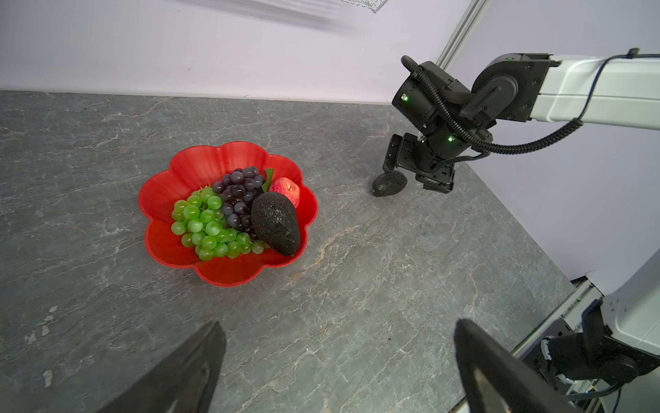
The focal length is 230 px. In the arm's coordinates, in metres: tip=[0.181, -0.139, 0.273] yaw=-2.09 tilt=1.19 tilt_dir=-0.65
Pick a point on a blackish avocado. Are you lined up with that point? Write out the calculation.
Blackish avocado: at (273, 210)
Where the gripper would land, going straight down: (265, 391)
Offset right in the image ~ -0.031 m (measured in the arm's xy plane; from this camera angle, the point appears right of the landing spot)
Offset up in the image ~ 0.177 m
Image right, in the arm's axes = (cos(yaw), sin(yaw)) = (cos(-2.09), sin(-2.09)) = (-0.496, -0.868)
Image up, in the arm's axes = (-sin(yaw), cos(yaw)) = (0.868, -0.496)
Move = offset right * image right + offset up * image up = -0.031 * (-0.496, -0.868) + 0.177 * (0.868, -0.496) = (0.169, -0.061) m
Target = tip + move = (0.181, -0.139) + (0.169, -0.061) = (0.350, -0.200) m
Distance to move = sqrt(0.169**2 + (-0.061)**2) = 0.180 m
Lined up (within 0.02 m)? 0.180 >= 0.02, so no
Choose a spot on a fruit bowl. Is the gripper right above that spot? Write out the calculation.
Fruit bowl: at (200, 164)
Where the gripper would land, going straight down: (265, 391)
Offset right in the image ~ -0.166 m
Offset up in the image ~ 0.291 m
Image right, in the arm's axes = (cos(yaw), sin(yaw)) = (cos(-2.09), sin(-2.09)) = (-0.496, -0.868)
Image up, in the arm's axes = (-sin(yaw), cos(yaw)) = (0.868, -0.496)
Move = offset right * image right + offset up * image up = -0.166 * (-0.496, -0.868) + 0.291 * (0.868, -0.496) = (0.335, 0.000) m
Target = tip + move = (0.181, -0.139) + (0.335, 0.000) = (0.516, -0.139) m
Distance to move = sqrt(0.335**2 + 0.000**2) = 0.335 m
Lined up (within 0.02 m)? 0.335 >= 0.02, so no
